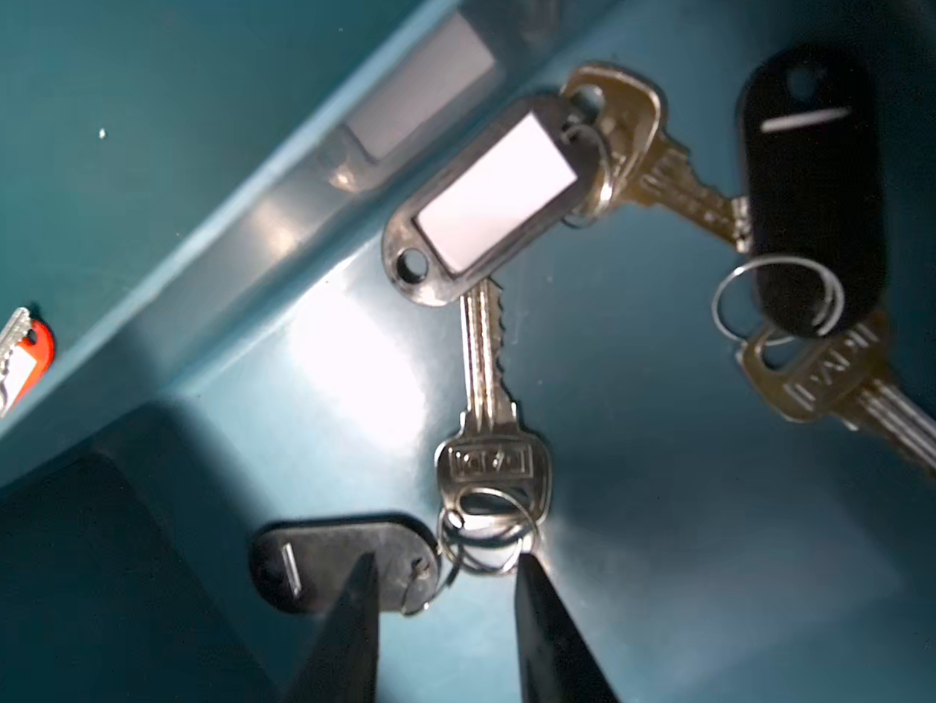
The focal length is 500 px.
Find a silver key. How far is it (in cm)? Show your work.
Position in the image: (492, 464)
Opposite edges: (472, 288), (500, 526)
Apparent span = √((500 - 472)² + (526 - 288)²) = 240 px
Real span ≈ 5.0 cm
Depth = focal length × real span / apparent span = 500 × 5.0 / 240 = 10.4 cm
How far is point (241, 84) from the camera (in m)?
0.18
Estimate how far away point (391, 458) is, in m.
0.11
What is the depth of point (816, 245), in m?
0.09
